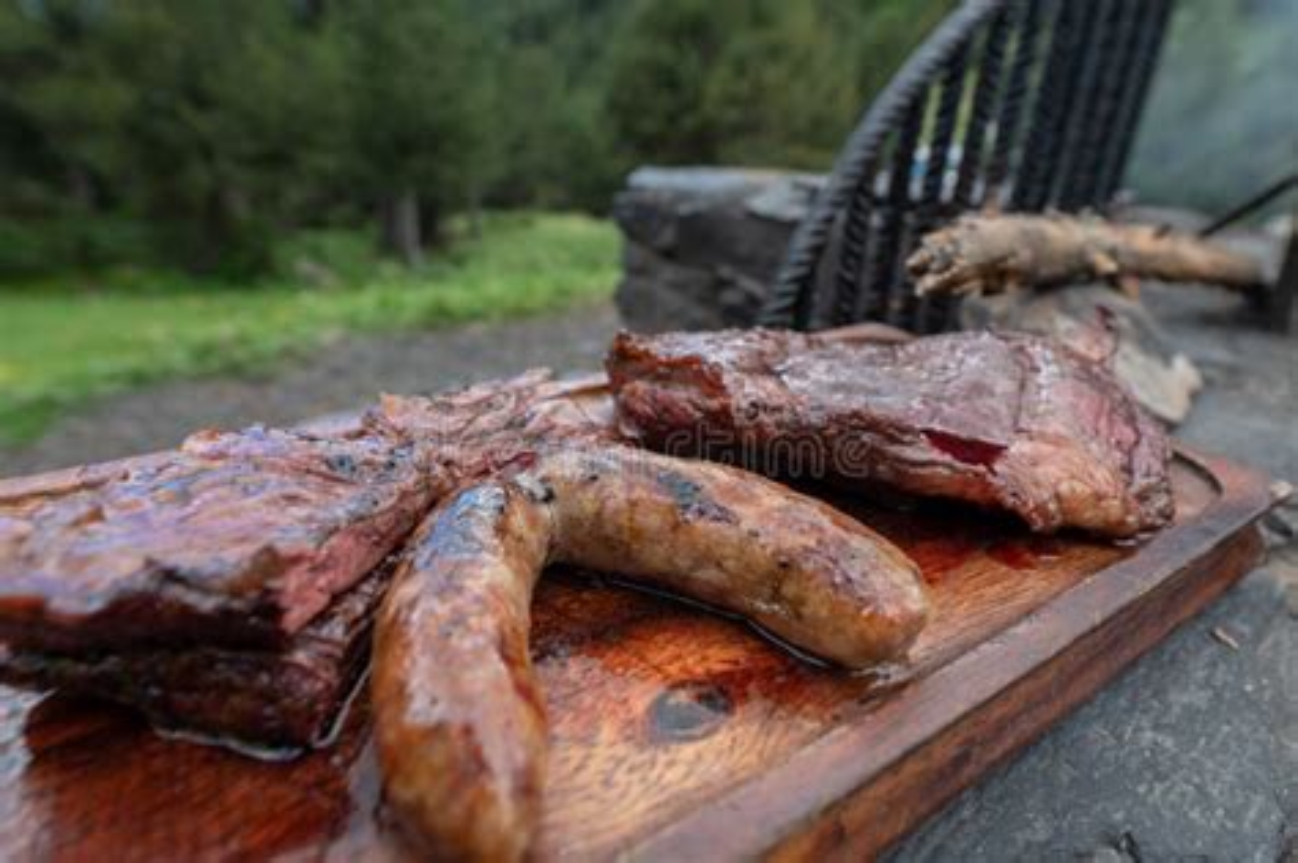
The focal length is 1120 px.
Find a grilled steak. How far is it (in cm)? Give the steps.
Pixel: (910, 417)
Endpoints: (609, 373), (1167, 461)
Size in the image = √((1167 - 609)² + (461 - 373)²) = 565 px
Actual size ≈ 23.6 cm
Distance from the camera = focal length × actual size / size in the image = 1120 × 23.6 / 565 = 46.8 cm
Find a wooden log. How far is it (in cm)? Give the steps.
Pixel: (1069, 256)
Endpoints: (910, 256), (1261, 264)
Size in the image = √((1261 - 910)² + (264 - 256)²) = 351 px
Actual size ≈ 22.9 cm
Distance from the camera = focal length × actual size / size in the image = 1120 × 22.9 / 351 = 73.1 cm
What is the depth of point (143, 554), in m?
0.353
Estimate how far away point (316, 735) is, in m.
0.367
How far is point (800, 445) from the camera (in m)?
0.458
